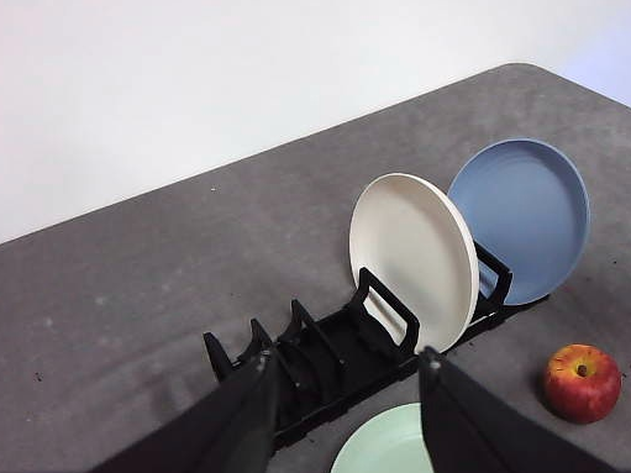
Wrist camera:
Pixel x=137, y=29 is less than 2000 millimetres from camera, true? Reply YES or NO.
YES.
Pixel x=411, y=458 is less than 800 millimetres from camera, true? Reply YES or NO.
YES.
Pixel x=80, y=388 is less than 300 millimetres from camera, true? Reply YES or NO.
NO.
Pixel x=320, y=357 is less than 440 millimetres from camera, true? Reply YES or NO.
NO.
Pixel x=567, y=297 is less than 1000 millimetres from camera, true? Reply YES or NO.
YES.
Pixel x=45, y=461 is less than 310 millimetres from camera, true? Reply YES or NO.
NO.
